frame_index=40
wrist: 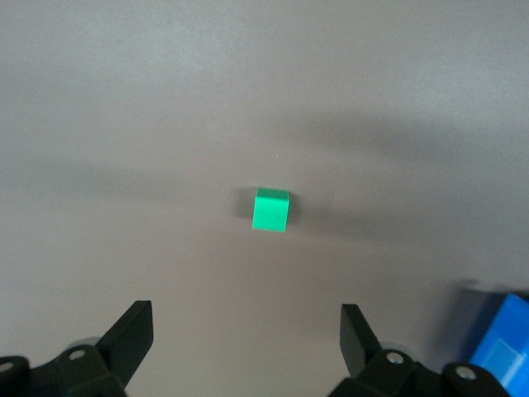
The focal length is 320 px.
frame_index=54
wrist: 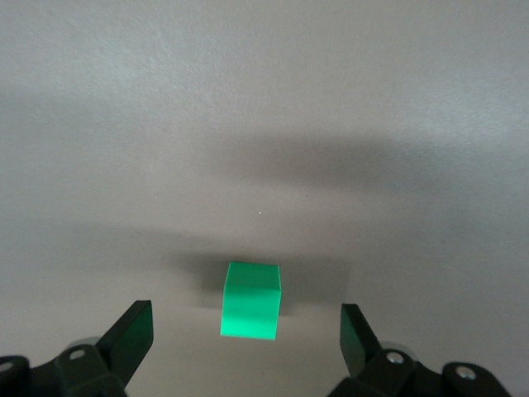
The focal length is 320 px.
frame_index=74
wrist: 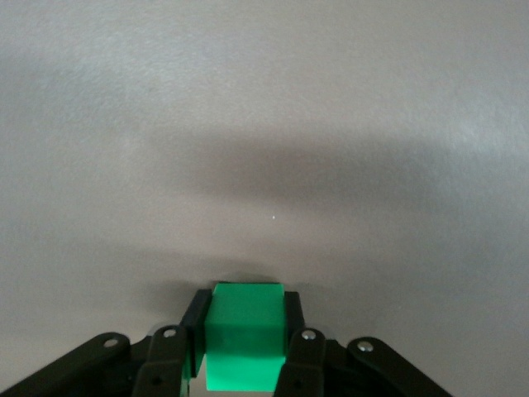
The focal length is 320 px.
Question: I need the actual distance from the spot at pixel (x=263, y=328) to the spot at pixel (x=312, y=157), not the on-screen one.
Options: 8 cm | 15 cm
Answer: 8 cm

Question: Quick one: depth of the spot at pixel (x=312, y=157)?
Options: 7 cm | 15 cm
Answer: 15 cm

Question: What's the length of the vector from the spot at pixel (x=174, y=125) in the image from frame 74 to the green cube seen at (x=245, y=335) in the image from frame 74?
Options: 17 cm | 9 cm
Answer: 9 cm

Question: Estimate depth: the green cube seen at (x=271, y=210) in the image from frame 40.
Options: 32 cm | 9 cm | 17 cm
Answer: 32 cm

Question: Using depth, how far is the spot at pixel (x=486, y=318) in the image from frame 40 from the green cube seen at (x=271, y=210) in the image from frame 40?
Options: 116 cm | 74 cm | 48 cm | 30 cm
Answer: 30 cm

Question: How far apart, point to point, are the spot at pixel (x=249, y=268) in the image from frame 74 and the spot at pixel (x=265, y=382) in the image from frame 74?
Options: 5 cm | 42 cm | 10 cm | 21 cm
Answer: 5 cm

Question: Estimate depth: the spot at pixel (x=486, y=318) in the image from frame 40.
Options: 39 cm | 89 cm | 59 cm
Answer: 39 cm

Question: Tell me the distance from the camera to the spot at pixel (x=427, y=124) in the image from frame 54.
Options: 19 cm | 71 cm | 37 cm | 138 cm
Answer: 19 cm

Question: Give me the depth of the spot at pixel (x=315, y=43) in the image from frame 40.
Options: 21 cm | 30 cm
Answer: 30 cm

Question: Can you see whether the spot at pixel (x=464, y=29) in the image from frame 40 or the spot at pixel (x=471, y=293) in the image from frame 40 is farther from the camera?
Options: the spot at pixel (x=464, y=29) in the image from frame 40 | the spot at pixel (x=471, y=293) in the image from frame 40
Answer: the spot at pixel (x=471, y=293) in the image from frame 40

